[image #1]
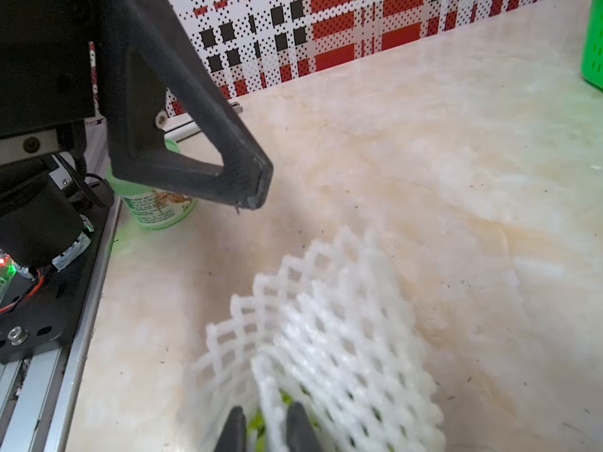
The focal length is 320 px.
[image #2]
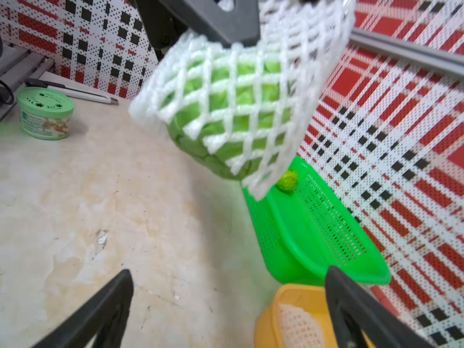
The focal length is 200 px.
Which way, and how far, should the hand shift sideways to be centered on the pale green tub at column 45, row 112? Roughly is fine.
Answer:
28cm to the left
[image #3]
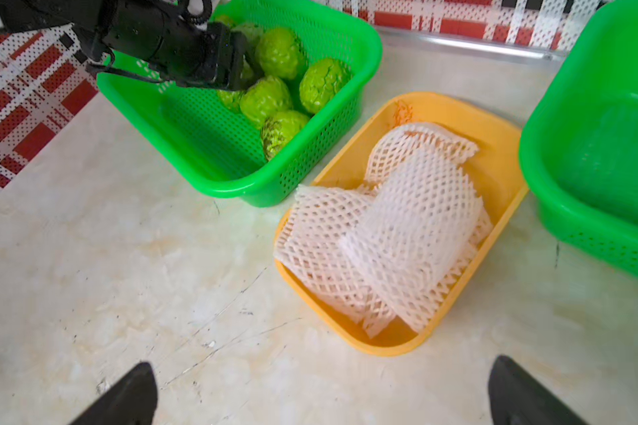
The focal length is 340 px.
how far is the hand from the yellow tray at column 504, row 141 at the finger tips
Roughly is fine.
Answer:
31cm
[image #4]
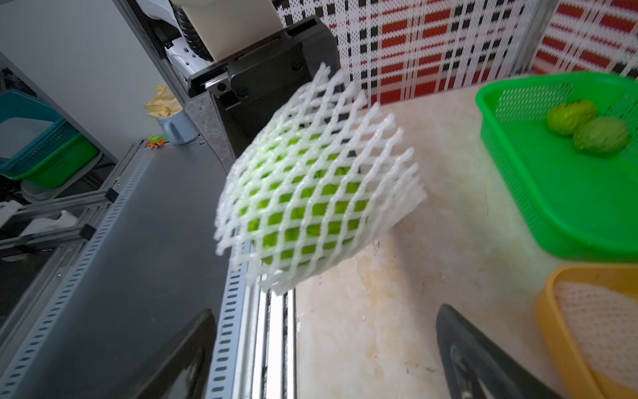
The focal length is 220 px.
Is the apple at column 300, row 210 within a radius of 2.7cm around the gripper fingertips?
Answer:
No
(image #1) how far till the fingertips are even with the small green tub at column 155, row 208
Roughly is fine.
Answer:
20cm
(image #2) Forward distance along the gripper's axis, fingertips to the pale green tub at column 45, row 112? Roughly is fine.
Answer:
24cm
